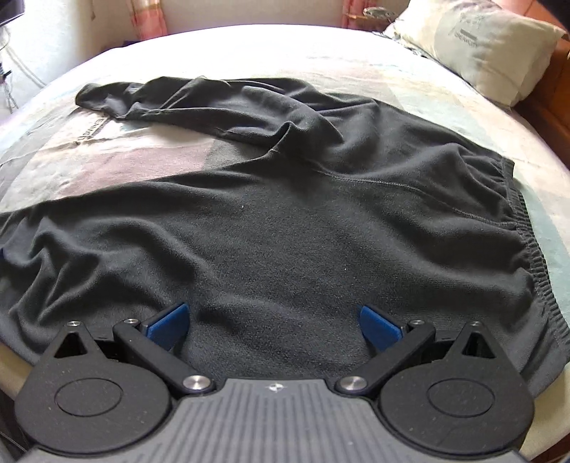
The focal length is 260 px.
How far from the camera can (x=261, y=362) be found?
0.128 metres

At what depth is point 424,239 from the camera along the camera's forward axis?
16.9 cm

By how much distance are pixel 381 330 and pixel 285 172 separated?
0.480 ft

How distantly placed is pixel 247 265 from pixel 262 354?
0.183ft

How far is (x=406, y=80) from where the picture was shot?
407 mm

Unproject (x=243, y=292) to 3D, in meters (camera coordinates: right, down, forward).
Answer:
(-0.018, 0.028, 0.152)

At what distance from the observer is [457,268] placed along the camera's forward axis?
157 mm

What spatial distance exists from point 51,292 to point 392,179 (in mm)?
285

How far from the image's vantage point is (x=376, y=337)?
0.107 meters

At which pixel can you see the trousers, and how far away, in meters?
(303, 221), 0.182 meters

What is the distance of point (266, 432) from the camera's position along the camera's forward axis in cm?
4.3

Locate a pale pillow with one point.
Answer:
[484, 46]

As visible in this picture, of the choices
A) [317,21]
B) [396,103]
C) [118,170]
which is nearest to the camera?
[118,170]

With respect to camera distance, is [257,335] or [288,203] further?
[288,203]

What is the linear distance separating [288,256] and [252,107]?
0.223 metres

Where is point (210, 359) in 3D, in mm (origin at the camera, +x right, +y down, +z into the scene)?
(-34, 60, 128)

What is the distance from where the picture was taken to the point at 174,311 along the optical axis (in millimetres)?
113

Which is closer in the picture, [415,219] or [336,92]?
[415,219]

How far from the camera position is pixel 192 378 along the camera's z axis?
60mm

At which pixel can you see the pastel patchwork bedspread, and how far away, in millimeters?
(106, 156), 259 millimeters
